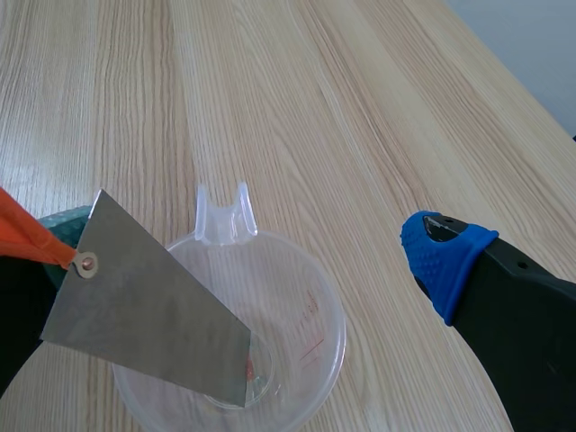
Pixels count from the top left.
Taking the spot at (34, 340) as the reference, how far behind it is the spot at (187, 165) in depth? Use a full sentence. Relative to the spot at (34, 340), the spot at (187, 165) is further back by 231 mm.
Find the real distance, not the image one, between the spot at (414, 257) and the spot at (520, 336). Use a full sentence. Measured point to point, the spot at (414, 257) and the spot at (520, 336) are 37 mm apart.
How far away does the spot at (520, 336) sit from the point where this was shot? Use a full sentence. The scene depth at the spot at (520, 336) is 72 mm.
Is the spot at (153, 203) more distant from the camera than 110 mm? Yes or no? yes
